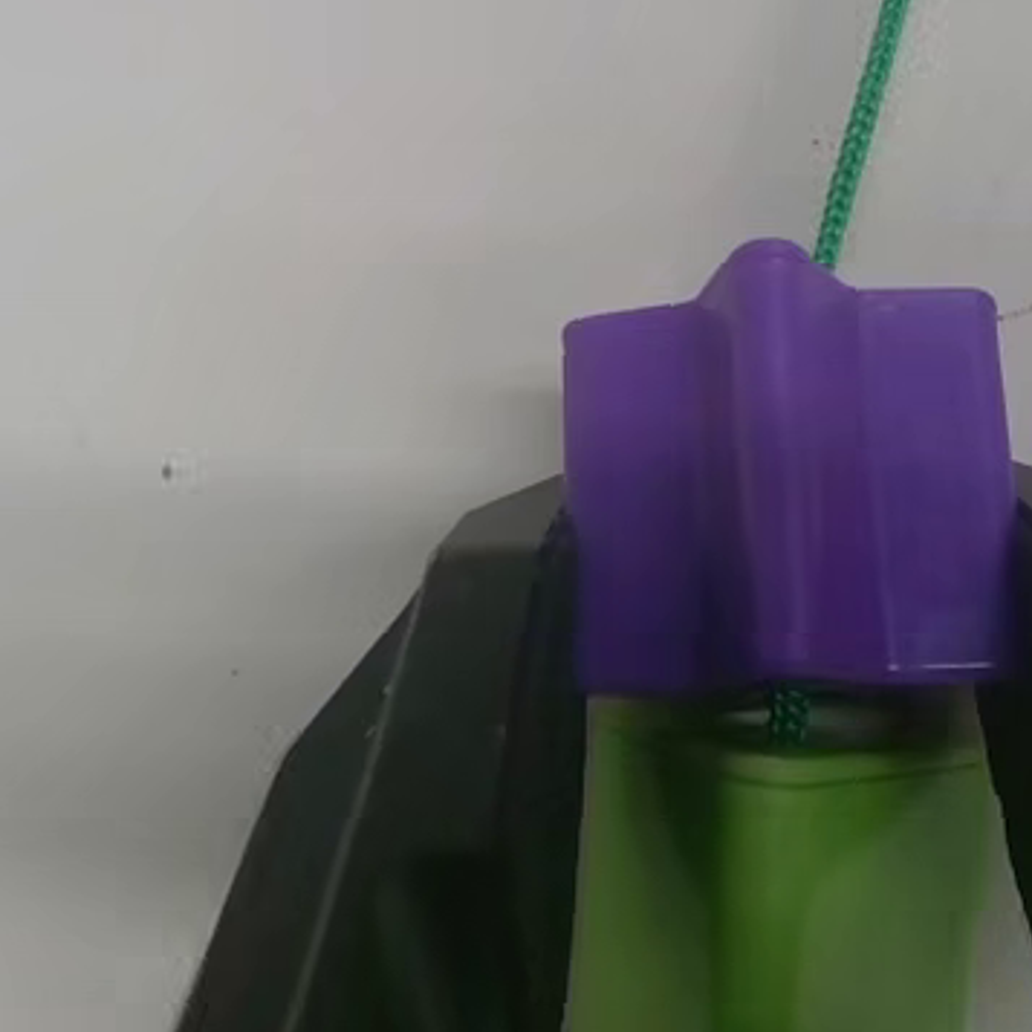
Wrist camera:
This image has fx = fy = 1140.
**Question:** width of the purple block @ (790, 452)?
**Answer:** roughly 3.2 cm

